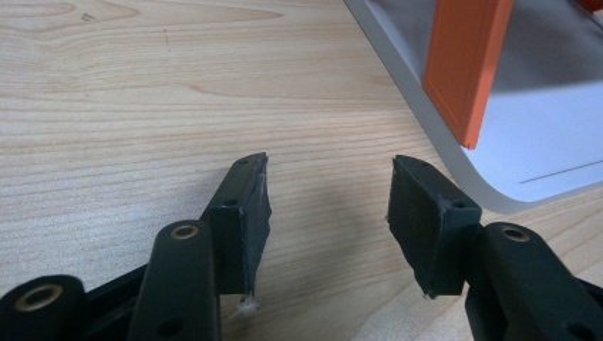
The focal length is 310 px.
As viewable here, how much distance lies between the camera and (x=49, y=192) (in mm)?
94

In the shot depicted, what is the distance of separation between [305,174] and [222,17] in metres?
0.097

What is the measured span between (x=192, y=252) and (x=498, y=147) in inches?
5.78

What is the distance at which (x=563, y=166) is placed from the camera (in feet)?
0.497

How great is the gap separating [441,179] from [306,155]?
5.8 centimetres

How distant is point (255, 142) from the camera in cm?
12.3

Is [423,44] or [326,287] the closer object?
[326,287]

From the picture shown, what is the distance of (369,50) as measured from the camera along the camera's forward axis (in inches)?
6.86

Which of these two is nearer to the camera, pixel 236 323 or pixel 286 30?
pixel 236 323

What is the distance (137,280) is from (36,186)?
0.059 meters

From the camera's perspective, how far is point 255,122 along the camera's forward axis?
128 mm

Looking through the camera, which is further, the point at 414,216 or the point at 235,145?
the point at 235,145

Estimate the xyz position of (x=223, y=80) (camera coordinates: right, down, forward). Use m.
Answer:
(-0.034, -0.040, 0.136)

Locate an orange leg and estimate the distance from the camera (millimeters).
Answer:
(467,67), 126 millimeters

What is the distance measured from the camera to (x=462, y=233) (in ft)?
0.228

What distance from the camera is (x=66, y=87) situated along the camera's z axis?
11.4 cm

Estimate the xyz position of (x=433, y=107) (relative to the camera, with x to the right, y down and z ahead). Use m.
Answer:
(0.062, -0.030, 0.145)

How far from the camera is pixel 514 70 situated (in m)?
0.189
